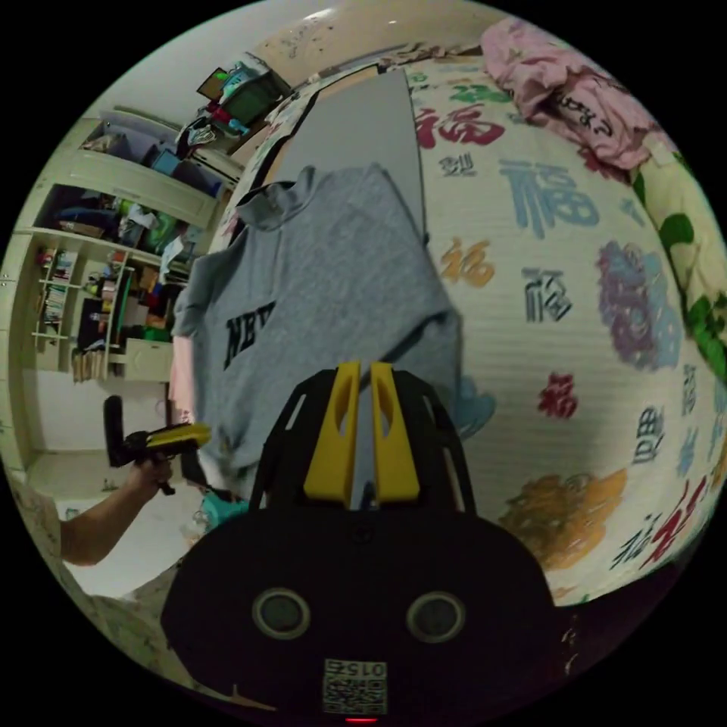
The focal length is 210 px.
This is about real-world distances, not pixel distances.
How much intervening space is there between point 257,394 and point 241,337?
0.14 m

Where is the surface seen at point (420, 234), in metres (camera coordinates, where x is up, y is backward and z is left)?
(0.181, -0.247, -0.078)

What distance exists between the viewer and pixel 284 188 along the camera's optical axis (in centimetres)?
33.5

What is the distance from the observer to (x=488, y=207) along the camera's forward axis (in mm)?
201

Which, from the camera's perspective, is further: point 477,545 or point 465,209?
point 465,209

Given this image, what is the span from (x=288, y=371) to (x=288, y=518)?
303mm

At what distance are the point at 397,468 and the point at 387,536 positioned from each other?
0.079 ft

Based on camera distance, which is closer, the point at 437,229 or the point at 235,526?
the point at 235,526

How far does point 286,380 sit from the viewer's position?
330 millimetres

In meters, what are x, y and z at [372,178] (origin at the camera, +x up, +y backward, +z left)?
(0.309, -0.263, -0.015)

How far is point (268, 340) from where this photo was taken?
353mm

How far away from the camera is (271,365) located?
350mm

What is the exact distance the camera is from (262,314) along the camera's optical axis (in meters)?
0.37

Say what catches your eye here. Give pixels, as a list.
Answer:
- patterned bedspread [576, 318]

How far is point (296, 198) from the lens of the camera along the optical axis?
34.4 centimetres

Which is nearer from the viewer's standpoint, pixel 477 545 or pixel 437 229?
pixel 477 545

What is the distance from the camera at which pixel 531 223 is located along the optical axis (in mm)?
175

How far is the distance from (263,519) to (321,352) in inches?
10.28
